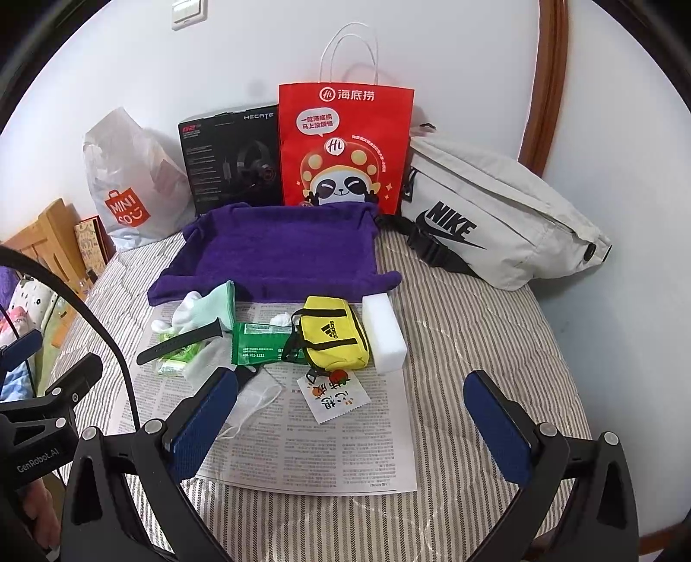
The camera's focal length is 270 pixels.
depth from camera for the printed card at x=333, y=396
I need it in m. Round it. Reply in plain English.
The range from the camera to the printed card at x=333, y=396 is 0.28 m.
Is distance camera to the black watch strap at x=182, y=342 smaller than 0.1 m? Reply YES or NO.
NO
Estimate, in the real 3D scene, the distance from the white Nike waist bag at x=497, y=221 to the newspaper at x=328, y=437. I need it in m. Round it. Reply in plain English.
The white Nike waist bag at x=497, y=221 and the newspaper at x=328, y=437 are 0.38 m apart.
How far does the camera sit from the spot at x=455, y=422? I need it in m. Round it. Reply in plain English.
The z-distance from the camera to the spot at x=455, y=422 is 0.26 m.
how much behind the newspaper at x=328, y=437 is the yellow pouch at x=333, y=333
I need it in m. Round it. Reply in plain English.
Taking the newspaper at x=328, y=437 as the reference, the yellow pouch at x=333, y=333 is farther away by 0.07 m.
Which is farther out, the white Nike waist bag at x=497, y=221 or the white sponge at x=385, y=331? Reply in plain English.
Of the white Nike waist bag at x=497, y=221 and the white sponge at x=385, y=331, the one sitting further away is the white Nike waist bag.
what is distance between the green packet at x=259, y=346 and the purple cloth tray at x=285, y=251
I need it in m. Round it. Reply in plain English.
The direct distance between the green packet at x=259, y=346 and the purple cloth tray at x=285, y=251 works out to 0.20 m.
